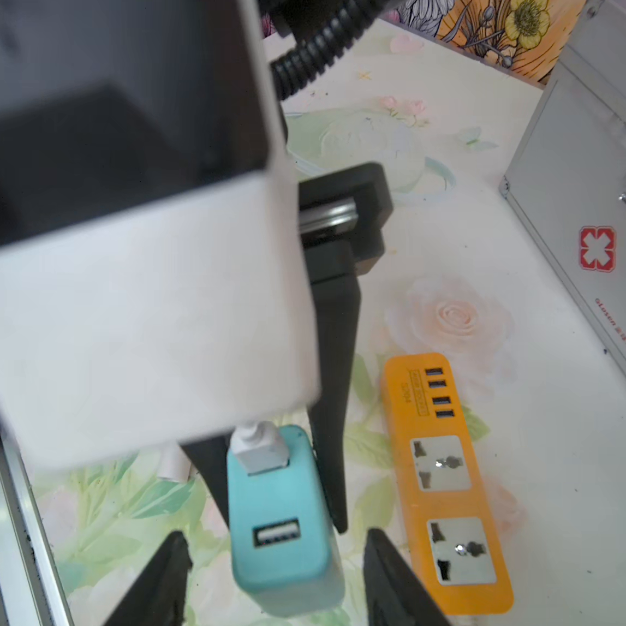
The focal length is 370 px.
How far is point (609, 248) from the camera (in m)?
0.288
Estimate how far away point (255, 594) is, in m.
0.088
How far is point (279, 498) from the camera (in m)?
0.098
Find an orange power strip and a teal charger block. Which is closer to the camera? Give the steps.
Orange power strip: at (449, 523), depth ≈ 23.3 cm
Teal charger block: at (281, 530), depth ≈ 9.3 cm
Comparison: 9.3 < 23.3
Closer: teal charger block
